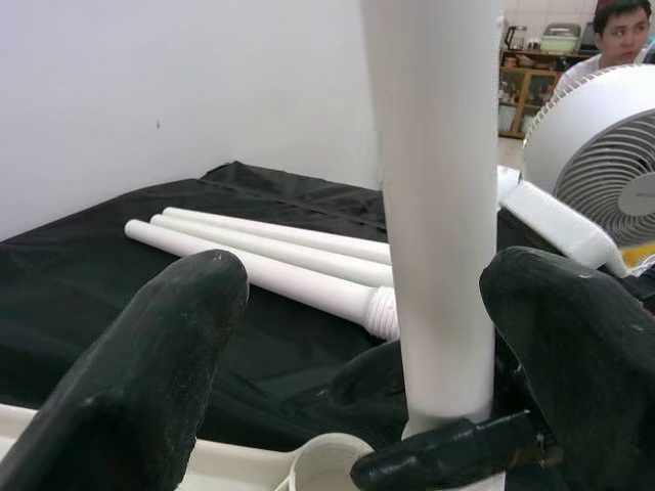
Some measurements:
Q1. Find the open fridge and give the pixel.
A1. The camera can't see the open fridge from here.

Q2. The spot at pixel (x=308, y=350) nearer to the lens than the spot at pixel (x=345, y=375)? (yes/no)
A2. no

Q3. The spot at pixel (x=15, y=307) and the spot at pixel (x=340, y=343): distance in cm? Reply in plain English.
A3. Around 31.9 centimeters, point to point.

Q4. Which is farther from the spot the photo was taken from, the person or the spot at pixel (x=361, y=280)? Reply in plain English.
A4. That would be the person.

